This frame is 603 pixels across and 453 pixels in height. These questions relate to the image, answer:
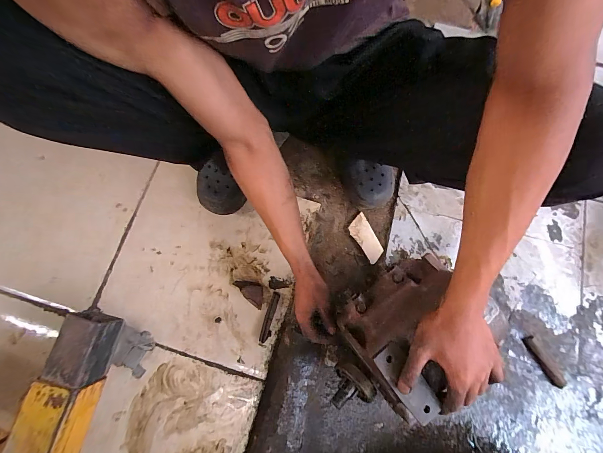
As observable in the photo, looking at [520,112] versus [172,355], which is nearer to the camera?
[520,112]

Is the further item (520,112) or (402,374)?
(402,374)

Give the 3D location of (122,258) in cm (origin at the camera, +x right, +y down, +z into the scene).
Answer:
(-38.8, 6.8, 59.5)

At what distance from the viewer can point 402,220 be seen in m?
0.628

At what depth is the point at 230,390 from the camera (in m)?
0.557

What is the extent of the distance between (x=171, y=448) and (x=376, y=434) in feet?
1.304

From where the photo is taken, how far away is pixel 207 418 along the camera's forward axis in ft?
1.786

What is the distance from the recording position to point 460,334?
33.3cm

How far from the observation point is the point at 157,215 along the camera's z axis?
63.2 cm

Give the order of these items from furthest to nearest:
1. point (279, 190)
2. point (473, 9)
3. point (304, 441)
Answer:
point (473, 9) → point (304, 441) → point (279, 190)

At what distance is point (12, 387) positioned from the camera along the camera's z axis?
2.042 feet

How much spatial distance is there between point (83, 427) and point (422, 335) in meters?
0.533

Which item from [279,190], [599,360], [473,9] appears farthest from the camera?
[473,9]

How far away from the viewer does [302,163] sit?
2.174 ft

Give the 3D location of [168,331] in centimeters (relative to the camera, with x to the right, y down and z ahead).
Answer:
(-27.6, 21.9, 57.1)

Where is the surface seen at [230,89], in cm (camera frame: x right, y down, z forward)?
(-8.6, -16.4, 32.9)

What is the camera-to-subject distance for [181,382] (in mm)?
554

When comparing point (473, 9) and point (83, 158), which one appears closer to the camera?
point (83, 158)

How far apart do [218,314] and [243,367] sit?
12.0 centimetres

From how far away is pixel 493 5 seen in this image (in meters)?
0.763

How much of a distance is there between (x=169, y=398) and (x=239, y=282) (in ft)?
0.853

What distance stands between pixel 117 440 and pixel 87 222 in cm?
45.4

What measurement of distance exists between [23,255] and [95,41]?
26.42 inches
